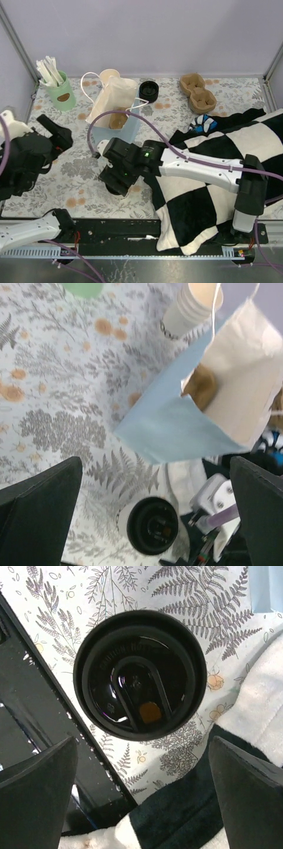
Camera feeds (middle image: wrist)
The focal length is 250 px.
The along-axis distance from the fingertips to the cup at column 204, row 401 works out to 12 in.
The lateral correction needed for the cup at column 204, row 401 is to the right.
